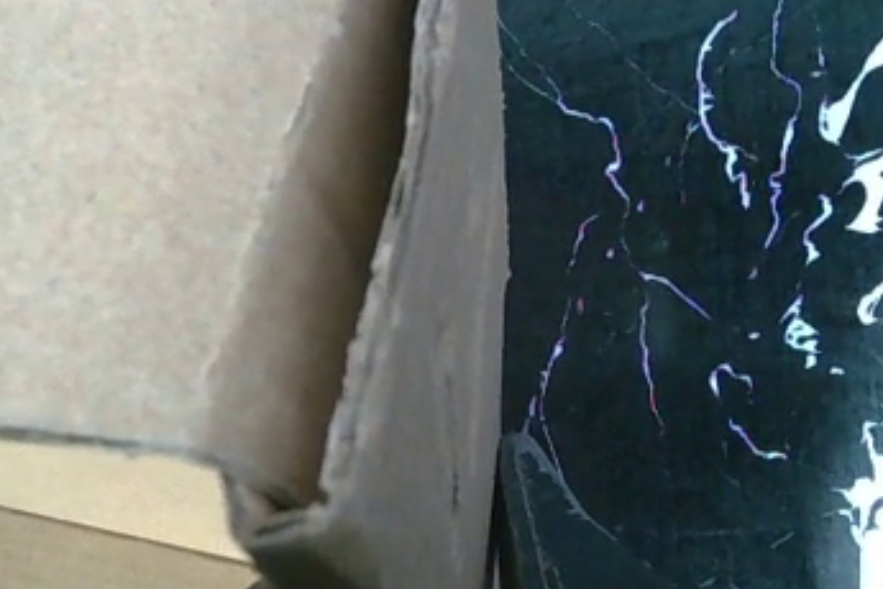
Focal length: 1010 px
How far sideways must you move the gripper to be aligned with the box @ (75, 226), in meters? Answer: 0.025 metres to the left
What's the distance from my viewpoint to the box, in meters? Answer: ~0.065 metres
